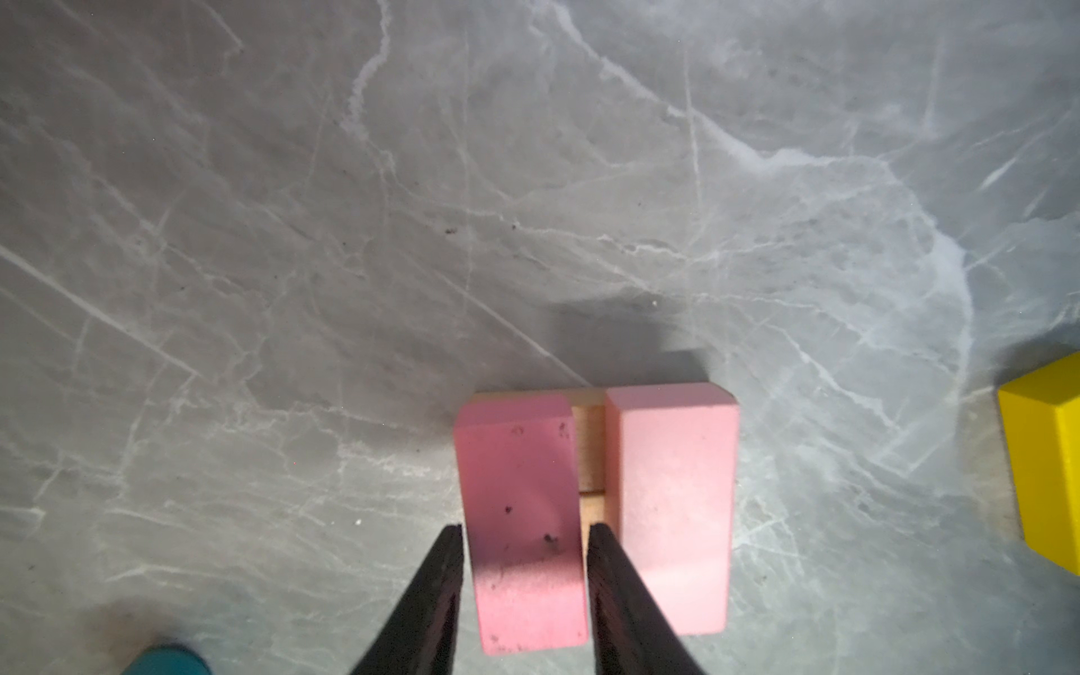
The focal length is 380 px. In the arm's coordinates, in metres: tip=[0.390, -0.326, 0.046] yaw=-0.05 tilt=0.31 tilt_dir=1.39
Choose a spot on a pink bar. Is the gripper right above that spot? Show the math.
Pink bar: at (512, 434)
Where the gripper would land: (523, 550)
Error right in the picture ≈ -0.002 m
Error up in the picture ≈ 0.029 m
Picture right, in the arm's axes = (cos(yaw), sin(yaw)) = (cos(-0.05), sin(-0.05)) = (0.999, -0.050)
Picture up, in the arm's axes = (-sin(yaw), cos(yaw)) = (0.050, 0.999)
Move = error right × picture right + error up × picture up = -0.002 × (0.999, -0.050) + 0.029 × (0.050, 0.999) = (-0.001, 0.029) m
Target = tip + move = (0.390, -0.326) + (-0.001, 0.029) = (0.389, -0.297) m
Distance to move = √((-0.001)² + 0.029²) = 0.029 m
Lined up (within 0.02 m)? 0.029 ≥ 0.02, so no
